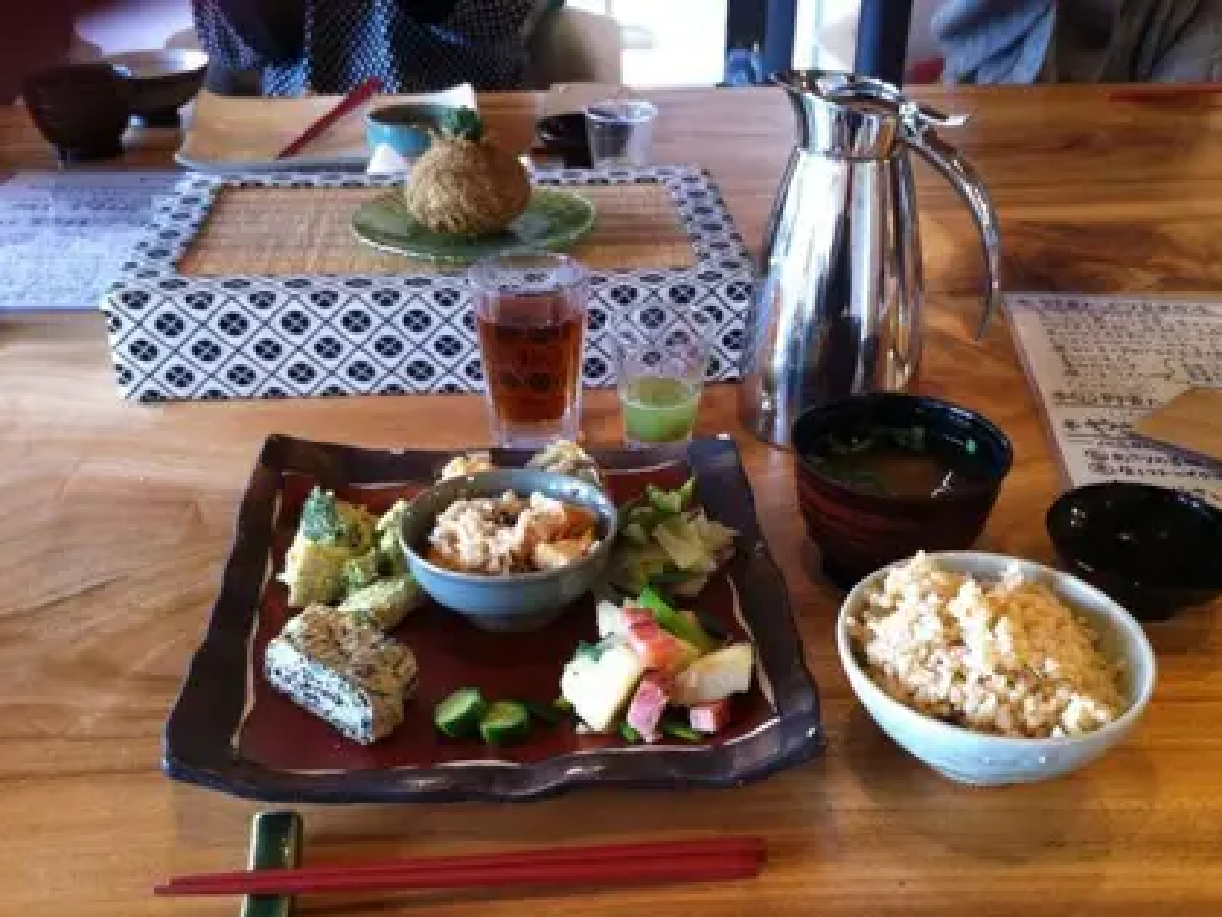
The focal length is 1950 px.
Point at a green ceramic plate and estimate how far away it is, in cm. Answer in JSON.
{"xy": [432, 245], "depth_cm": 114.3}
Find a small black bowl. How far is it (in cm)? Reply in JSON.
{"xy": [894, 516], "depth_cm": 91.7}
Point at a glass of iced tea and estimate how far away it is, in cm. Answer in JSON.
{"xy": [530, 344], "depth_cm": 104.7}
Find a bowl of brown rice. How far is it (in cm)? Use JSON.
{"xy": [993, 665], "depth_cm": 82.2}
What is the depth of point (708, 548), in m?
0.942
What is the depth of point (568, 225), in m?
1.178
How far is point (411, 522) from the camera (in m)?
0.918
